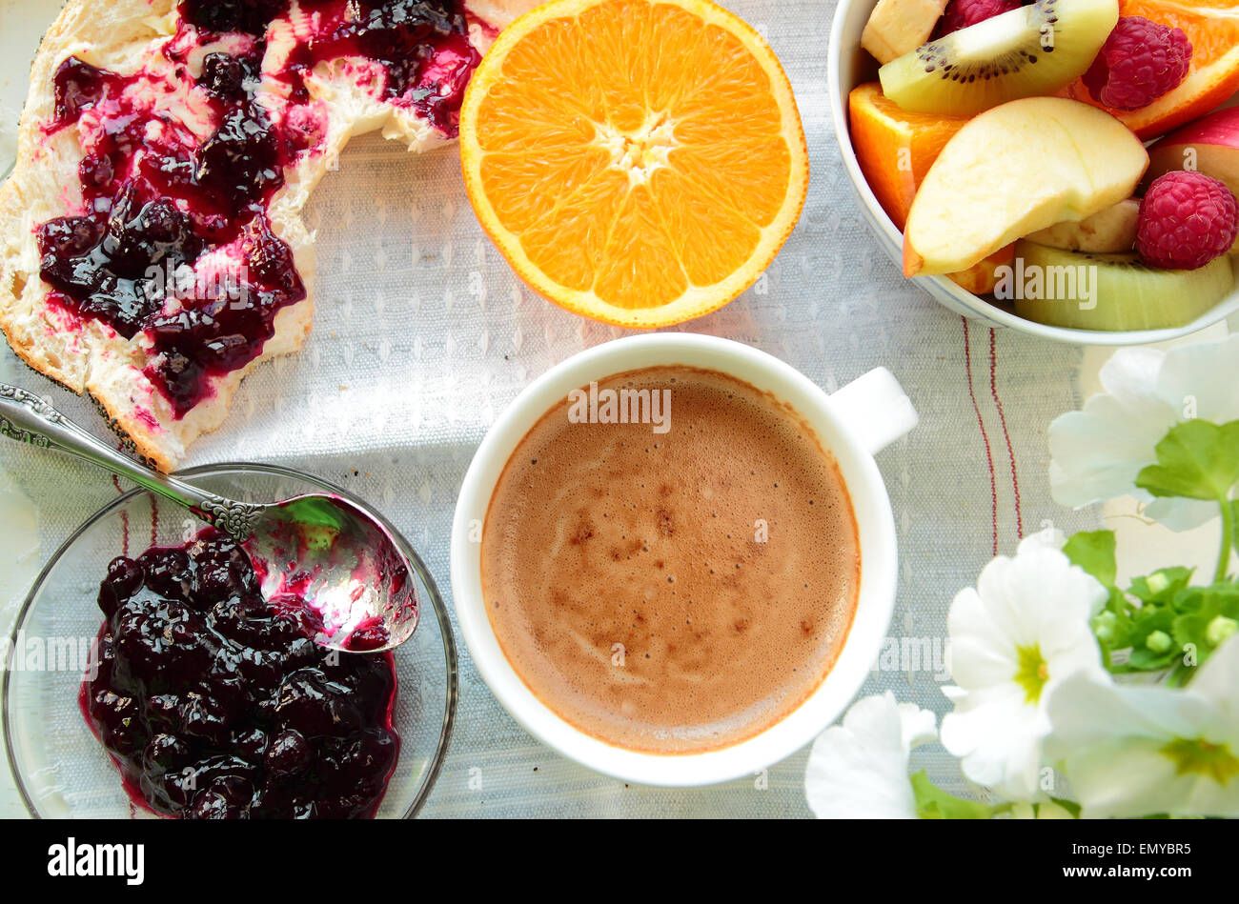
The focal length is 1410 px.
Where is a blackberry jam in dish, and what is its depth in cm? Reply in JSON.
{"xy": [232, 694], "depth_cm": 30.0}
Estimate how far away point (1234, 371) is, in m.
0.219
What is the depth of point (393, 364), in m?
0.335
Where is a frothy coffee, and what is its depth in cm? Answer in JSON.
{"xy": [672, 564], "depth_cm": 30.1}
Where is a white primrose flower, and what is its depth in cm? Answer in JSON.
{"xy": [1016, 661], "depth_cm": 21.9}
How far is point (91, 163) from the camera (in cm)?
32.4
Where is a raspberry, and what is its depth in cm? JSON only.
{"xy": [1138, 63], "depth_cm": 27.8}
